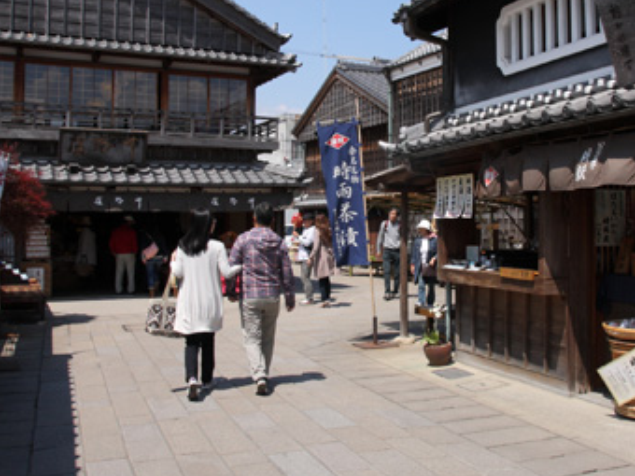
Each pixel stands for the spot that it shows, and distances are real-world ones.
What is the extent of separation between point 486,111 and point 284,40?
12988 millimetres

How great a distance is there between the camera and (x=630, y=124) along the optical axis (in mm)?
7183

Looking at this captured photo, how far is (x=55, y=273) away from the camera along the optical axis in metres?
22.7

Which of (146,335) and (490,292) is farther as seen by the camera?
(146,335)

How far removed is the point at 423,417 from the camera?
7.99 metres

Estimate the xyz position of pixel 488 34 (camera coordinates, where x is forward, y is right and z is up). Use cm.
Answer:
(1088, 271, 323)

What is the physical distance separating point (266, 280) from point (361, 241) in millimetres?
3057

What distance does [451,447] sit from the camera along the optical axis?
687 cm

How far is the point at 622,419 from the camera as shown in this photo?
7493 millimetres

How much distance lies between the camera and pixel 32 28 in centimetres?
2023

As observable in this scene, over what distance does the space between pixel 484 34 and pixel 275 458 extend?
7.41 meters

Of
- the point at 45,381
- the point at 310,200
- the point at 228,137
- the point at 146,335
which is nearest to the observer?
the point at 45,381

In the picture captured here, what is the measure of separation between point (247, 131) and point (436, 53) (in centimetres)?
642

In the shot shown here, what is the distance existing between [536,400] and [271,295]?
3.45 meters

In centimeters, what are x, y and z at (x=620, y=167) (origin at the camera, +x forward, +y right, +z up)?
(691, 308, 72)

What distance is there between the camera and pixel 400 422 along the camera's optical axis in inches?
306

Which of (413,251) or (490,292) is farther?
(413,251)

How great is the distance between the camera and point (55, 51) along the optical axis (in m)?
20.6

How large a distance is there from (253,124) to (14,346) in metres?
11.4

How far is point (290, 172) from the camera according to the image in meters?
21.8

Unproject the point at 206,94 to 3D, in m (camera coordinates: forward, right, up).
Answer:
(22.31, -3.42, 4.49)

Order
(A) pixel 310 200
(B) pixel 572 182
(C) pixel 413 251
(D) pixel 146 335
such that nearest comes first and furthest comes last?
(B) pixel 572 182 < (D) pixel 146 335 < (C) pixel 413 251 < (A) pixel 310 200

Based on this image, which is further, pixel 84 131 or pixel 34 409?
pixel 84 131
